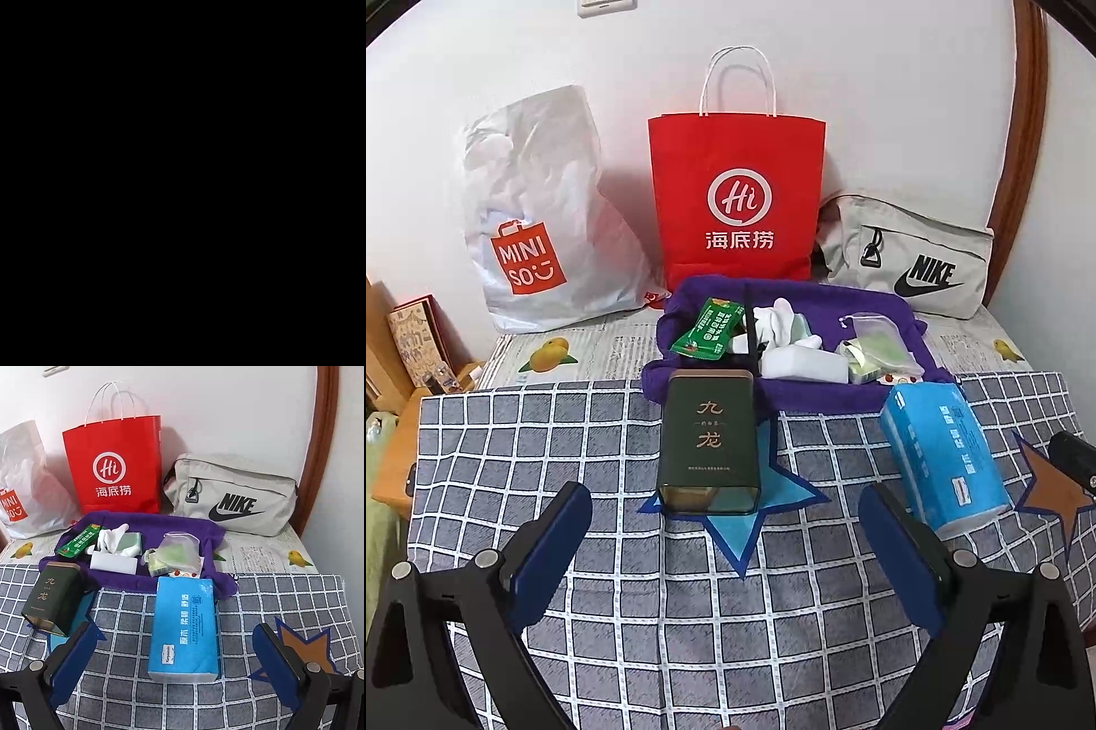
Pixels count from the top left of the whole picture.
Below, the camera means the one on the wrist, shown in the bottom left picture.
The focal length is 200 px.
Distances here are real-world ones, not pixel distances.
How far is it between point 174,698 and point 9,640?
1.080 feet

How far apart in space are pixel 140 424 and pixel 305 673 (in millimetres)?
482

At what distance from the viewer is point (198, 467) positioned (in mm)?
466

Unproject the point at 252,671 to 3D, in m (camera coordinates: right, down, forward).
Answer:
(0.110, 0.182, 0.246)

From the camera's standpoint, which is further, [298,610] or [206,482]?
[206,482]

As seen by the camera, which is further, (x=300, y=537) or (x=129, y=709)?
(x=300, y=537)

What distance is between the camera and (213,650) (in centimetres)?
22.7

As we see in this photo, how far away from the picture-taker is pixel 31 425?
31.5 cm

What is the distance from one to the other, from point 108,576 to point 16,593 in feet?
0.798

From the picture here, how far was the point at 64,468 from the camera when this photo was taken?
21.12 inches

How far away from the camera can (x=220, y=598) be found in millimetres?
349

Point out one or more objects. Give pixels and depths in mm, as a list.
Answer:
- tin [52,599]: 264 mm
- tissue pack [185,627]: 249 mm

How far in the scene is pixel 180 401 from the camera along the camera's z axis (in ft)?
1.477

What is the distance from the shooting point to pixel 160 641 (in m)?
0.234

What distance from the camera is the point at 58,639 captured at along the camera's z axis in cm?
27.1

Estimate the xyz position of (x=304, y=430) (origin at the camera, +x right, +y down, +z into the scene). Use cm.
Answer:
(40.0, -39.9, 48.6)

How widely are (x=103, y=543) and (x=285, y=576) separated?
1.253 ft

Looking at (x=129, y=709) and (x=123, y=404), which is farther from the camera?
(x=123, y=404)
